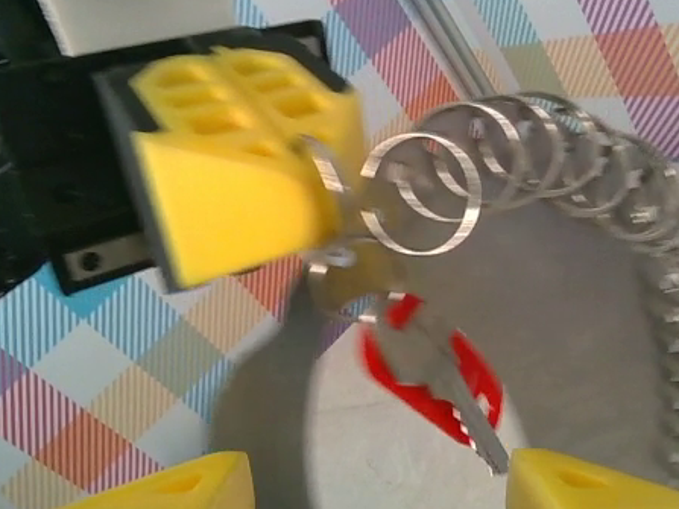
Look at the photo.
(1) What's the depth of point (336, 195) in this frame (centimetres)? Digits only.
Solution: 11.0
(2) What's the depth of point (462, 479) in this frame (centimetres)? Digits only.
Solution: 54.6
(3) What's the depth of point (389, 225) in this frame (centimetres)? Digits only.
Solution: 11.9
(4) What's the depth of point (404, 269) in this frame (centimetres)? Digits only.
Solution: 12.3
(5) What's the depth of point (511, 491) in this frame (centimetres)? Digits only.
Solution: 8.8
